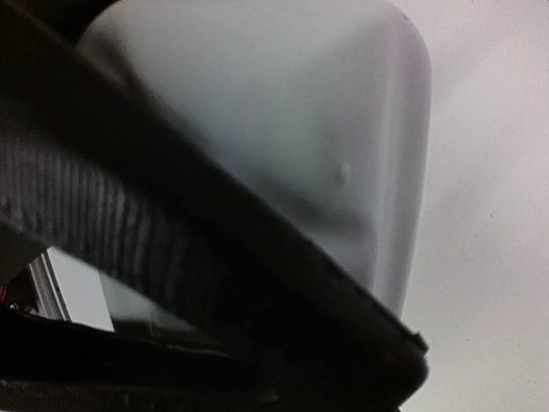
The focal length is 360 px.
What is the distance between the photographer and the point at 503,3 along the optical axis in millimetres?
327

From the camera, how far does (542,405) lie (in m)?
0.196

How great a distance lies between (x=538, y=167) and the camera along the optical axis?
0.856 feet

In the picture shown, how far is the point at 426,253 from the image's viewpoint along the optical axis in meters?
0.272

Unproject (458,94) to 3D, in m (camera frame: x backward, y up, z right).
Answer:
(-0.309, 0.111, 0.180)

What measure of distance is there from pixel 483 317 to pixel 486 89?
217 millimetres

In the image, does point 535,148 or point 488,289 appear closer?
point 488,289

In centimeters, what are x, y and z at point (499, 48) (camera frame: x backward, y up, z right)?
(-31.0, 17.2, 24.2)

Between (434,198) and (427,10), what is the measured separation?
23.8cm

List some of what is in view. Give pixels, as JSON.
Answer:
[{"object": "remote control", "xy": [284, 110]}]

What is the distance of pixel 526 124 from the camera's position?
0.276 m

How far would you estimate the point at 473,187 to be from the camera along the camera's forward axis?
0.277 m

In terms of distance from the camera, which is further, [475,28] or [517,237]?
[475,28]

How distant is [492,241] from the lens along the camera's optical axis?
256mm

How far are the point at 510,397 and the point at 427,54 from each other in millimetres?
333

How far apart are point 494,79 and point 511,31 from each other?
84 mm

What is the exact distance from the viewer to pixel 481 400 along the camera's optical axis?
217 mm

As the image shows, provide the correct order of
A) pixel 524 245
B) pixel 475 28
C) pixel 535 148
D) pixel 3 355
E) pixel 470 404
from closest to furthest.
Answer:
pixel 3 355, pixel 470 404, pixel 524 245, pixel 535 148, pixel 475 28
